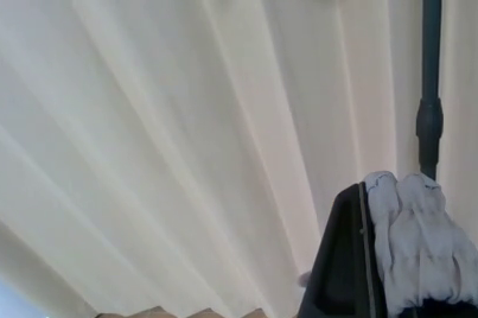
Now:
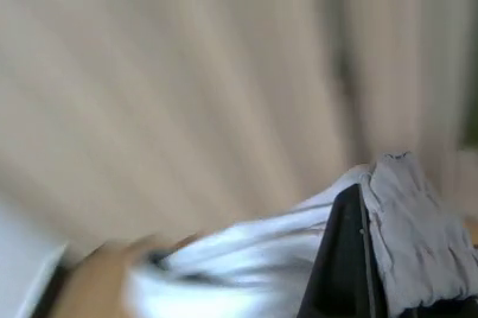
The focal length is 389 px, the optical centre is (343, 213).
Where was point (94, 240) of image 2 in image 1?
[88, 311]
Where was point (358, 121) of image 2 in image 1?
hidden
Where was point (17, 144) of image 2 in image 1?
[15, 201]
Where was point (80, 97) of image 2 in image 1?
[94, 152]
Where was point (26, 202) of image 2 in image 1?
[17, 265]
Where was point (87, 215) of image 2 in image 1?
[83, 283]
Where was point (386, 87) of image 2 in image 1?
[451, 155]
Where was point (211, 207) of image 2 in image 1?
[228, 281]
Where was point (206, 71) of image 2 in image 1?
[244, 129]
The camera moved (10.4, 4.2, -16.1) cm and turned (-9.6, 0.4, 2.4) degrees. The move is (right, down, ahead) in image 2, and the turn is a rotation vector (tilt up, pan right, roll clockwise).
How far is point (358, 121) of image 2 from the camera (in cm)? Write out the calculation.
Match in image 1: hidden, so can't triangulate
Depth ≈ 98.3 cm
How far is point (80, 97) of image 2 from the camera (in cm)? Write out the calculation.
Match in image 1: (94, 152)
Lens distortion: small
Corrected for the turn = (94, 152) rotated by (9.6, -0.4, -2.4) degrees = (76, 94)
Parallax in x = 76 - 80 = -4 px, too small to triangulate
Depth ≈ 92.2 cm
